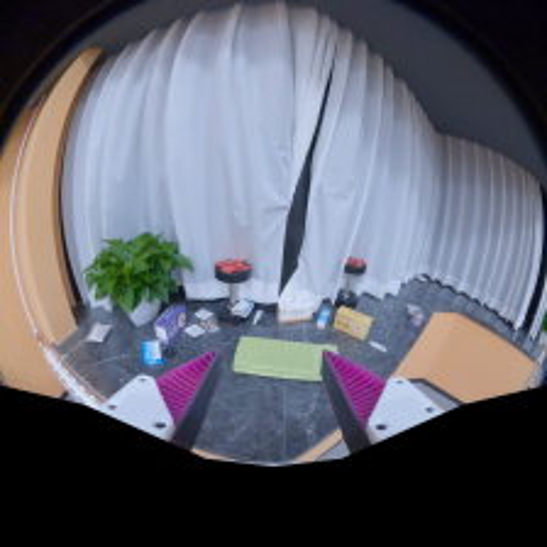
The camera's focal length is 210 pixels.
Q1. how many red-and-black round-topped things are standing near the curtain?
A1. Two

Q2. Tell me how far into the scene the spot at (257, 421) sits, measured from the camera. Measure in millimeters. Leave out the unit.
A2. 510

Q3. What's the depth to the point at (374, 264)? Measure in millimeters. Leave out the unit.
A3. 1220

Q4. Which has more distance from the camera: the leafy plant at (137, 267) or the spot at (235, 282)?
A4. spot at (235, 282)

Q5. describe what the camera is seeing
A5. A fisheye view past two magenta-lined gripper fingers of a dark marble-look surface with a folded green cloth, a leafy potted plant, small boxes and packets, and two red-and-black round-topped objects in front of white curtains.

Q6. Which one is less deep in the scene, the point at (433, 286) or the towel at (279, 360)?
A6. towel at (279, 360)

